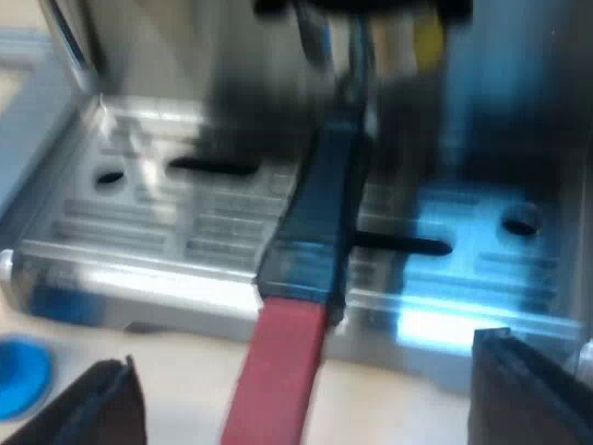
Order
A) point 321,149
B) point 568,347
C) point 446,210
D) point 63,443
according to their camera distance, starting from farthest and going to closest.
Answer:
point 446,210 > point 568,347 > point 321,149 > point 63,443

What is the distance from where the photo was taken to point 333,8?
238 millimetres

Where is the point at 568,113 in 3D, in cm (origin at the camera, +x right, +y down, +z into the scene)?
(13.5, -5.4, 33.8)

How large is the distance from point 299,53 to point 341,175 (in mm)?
148

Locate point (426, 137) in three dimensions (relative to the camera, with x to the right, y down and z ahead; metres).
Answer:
(0.071, -0.046, 0.368)

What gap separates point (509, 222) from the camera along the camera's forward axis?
0.33 meters

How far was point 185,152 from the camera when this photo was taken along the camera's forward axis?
38.6 centimetres

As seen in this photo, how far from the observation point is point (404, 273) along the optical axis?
314 millimetres

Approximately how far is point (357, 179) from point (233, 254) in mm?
124

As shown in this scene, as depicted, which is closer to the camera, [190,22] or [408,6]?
[408,6]

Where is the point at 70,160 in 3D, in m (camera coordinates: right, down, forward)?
(-0.134, -0.037, 0.397)

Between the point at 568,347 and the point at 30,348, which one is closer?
the point at 568,347

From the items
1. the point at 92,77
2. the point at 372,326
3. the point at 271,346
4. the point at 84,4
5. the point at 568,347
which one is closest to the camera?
the point at 271,346

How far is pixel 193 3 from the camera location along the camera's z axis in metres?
0.34

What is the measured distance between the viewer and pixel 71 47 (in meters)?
0.38

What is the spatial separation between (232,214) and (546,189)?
15.9cm

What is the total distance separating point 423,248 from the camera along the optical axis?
32.4 centimetres

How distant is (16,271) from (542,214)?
0.27 meters

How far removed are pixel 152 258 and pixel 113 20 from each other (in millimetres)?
133

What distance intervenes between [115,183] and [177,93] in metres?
0.07

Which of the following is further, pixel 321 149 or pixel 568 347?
pixel 568 347

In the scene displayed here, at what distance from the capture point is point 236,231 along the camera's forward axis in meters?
0.34

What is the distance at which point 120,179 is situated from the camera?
37.9 cm
